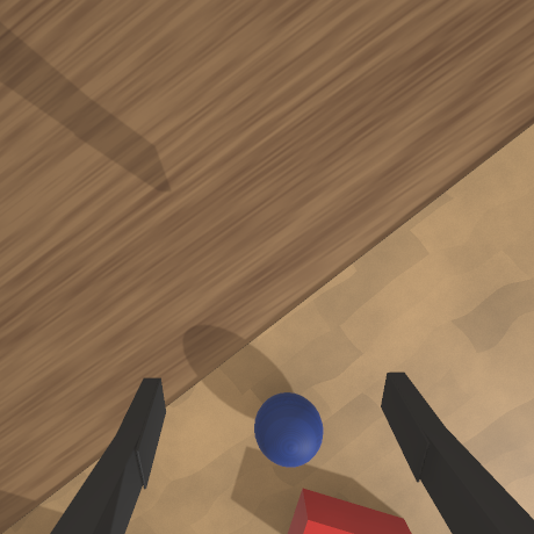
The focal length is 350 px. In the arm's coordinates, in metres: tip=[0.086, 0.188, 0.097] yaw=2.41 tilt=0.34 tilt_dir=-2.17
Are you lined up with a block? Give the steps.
Block: at (346, 531)
Spot straight below the gripper: (269, 338)
Gap right in the picture: about 0.042 m
Gap up in the picture: about -0.107 m
Picture right, in the arm's axes = (cos(yaw), sin(yaw)) = (cos(2.41), sin(2.41)) = (-0.744, 0.668)
Picture up, in the arm's axes = (-sin(yaw), cos(yaw)) = (-0.668, -0.744)
Move = gap right * picture right + gap up * picture up = 0.042 * (-0.744, 0.668) + (-0.107) * (-0.668, -0.744) = (0.040, 0.108) m
New position = tip + move = (0.086, 0.188) + (0.040, 0.108) = (0.126, 0.296) m
Length of the move = sqrt(0.040^2 + 0.108^2) = 0.115 m
Lined up (within 0.02 m)? 0.115 >= 0.02, so no
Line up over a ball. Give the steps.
Ball: at (288, 430)
Spot straight below the gripper: (269, 338)
Gap right in the picture: about 0.008 m
Gap up in the picture: about -0.039 m
Picture right, in the arm's axes = (cos(yaw), sin(yaw)) = (cos(2.41), sin(2.41)) = (-0.744, 0.668)
Picture up, in the arm's axes = (-sin(yaw), cos(yaw)) = (-0.668, -0.744)
Move = gap right * picture right + gap up * picture up = 0.008 * (-0.744, 0.668) + (-0.039) * (-0.668, -0.744) = (0.020, 0.034) m
New position = tip + move = (0.086, 0.188) + (0.020, 0.034) = (0.106, 0.222) m
Length of the move = sqrt(0.020^2 + 0.034^2) = 0.039 m
Lined up before moving (within 0.02 m)? 0.039 >= 0.02, so no
